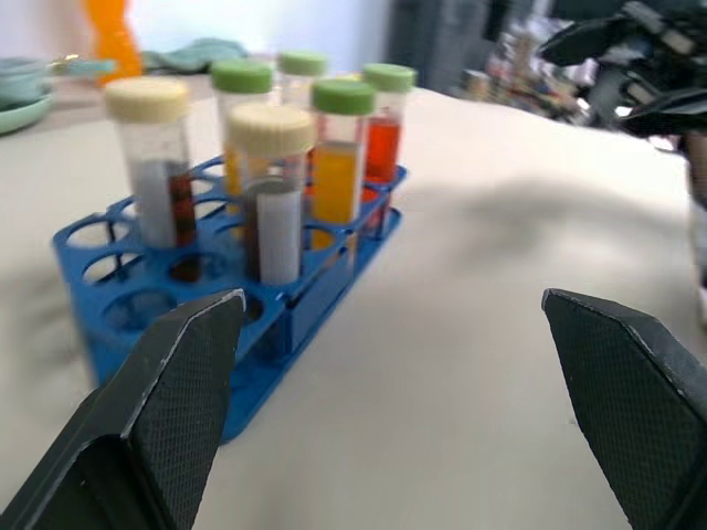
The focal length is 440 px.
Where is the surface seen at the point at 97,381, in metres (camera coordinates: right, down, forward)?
(-0.106, 0.047, 0.179)

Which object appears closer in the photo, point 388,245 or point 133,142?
point 133,142

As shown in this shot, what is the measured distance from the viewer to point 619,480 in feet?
0.24

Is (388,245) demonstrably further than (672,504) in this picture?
Yes

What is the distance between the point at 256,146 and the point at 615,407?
0.476 feet

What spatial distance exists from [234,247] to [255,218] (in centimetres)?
4.6

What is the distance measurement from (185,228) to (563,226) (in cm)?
31.2

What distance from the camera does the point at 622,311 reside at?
7.7 centimetres

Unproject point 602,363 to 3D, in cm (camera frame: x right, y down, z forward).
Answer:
(4.5, 1.7, 7.8)

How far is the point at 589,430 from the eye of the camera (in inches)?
3.25

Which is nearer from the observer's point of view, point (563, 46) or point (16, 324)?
point (16, 324)

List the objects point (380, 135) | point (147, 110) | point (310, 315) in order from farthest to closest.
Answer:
1. point (380, 135)
2. point (310, 315)
3. point (147, 110)

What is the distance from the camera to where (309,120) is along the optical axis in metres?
0.18

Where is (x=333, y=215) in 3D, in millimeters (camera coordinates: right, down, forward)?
(-12, -31, 256)

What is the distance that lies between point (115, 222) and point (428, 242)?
21.2 centimetres

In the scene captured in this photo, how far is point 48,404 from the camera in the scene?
0.19m

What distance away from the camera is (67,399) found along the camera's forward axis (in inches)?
7.53

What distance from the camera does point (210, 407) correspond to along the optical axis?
0.08 meters

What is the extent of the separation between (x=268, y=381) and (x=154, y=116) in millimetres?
131

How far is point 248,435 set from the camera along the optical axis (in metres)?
0.19

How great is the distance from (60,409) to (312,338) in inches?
4.67

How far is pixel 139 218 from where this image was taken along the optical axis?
8.53 inches

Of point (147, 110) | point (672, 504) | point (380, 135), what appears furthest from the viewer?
point (380, 135)
